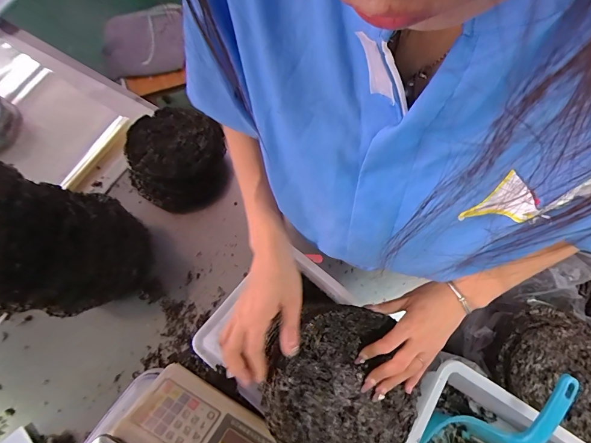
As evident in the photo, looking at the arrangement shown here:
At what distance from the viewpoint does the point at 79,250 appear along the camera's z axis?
638mm

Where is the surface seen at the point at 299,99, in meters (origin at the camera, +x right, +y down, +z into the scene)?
(0.005, -0.098, 0.276)

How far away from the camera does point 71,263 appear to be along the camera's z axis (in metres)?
0.63

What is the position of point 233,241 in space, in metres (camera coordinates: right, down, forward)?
(-0.149, 0.050, 0.870)

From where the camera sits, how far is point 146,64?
4.370 feet

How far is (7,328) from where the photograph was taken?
2.743 feet

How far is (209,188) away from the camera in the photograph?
90.9 centimetres

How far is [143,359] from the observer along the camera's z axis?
797 mm

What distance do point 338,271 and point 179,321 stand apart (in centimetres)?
38.6

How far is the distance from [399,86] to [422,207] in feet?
0.36

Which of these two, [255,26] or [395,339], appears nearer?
[255,26]

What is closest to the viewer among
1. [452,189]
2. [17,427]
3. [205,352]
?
[452,189]

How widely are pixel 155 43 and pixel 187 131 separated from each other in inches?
28.45

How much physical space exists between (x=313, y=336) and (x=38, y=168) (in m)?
0.91

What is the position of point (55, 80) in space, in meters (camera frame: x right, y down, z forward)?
(-0.702, -0.416, 1.097)

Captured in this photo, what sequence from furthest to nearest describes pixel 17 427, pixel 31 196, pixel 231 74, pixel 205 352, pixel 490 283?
pixel 17 427 → pixel 205 352 → pixel 31 196 → pixel 490 283 → pixel 231 74

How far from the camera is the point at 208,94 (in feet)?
1.35

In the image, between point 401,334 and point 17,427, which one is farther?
point 17,427

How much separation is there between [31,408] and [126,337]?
223 mm

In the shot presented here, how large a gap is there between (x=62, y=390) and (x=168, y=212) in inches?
17.47

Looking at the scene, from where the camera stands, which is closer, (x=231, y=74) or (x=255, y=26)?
(x=255, y=26)

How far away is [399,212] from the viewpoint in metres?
0.29

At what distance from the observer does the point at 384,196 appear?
0.29 m
